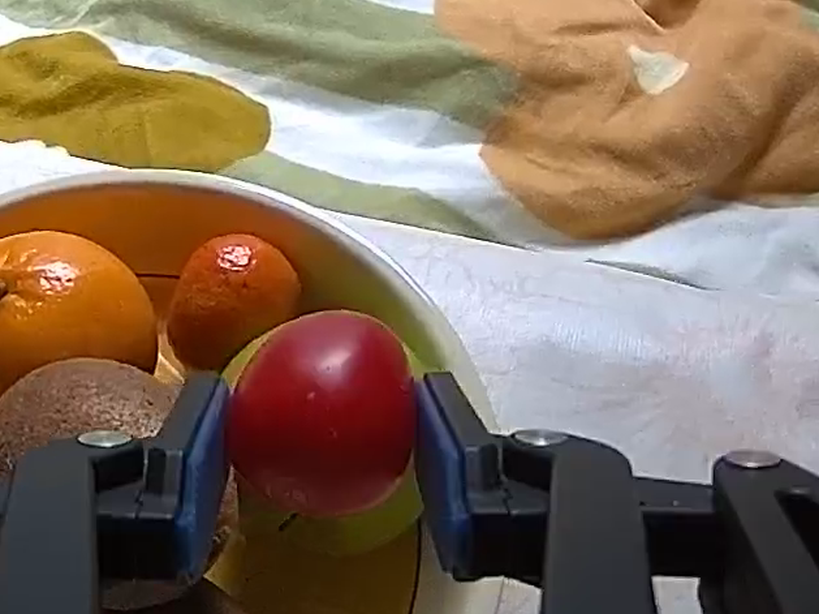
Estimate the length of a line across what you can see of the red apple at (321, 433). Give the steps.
Actual size ≈ 3.0 cm
Endpoints: (321, 313), (321, 516)
Apparent size = 516 − 313 = 203 px
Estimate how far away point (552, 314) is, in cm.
27.8
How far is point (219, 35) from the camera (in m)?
0.639
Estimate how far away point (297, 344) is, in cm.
13.8
